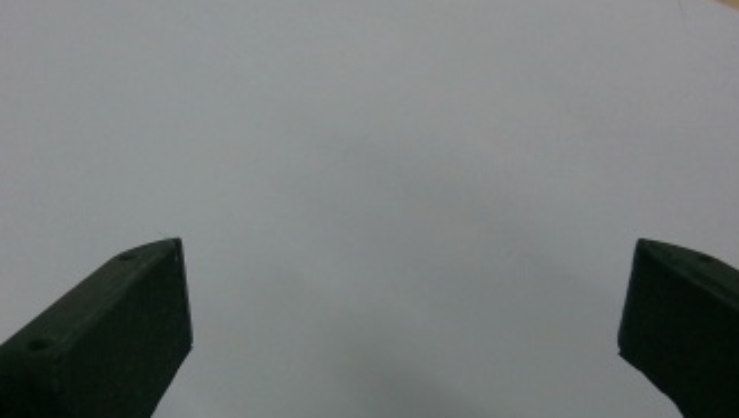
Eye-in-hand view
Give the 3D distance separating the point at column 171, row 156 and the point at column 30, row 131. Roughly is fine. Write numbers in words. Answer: two inches
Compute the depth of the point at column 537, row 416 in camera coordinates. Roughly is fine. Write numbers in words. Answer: six inches
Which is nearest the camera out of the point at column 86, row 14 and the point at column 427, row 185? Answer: the point at column 427, row 185
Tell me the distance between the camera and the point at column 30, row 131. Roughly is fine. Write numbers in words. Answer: seven inches
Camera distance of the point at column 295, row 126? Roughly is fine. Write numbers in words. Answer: eight inches
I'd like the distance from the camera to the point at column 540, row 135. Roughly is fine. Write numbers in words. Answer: eight inches
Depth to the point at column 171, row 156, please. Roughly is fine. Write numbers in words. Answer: seven inches
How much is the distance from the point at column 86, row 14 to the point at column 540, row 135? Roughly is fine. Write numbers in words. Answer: eight inches
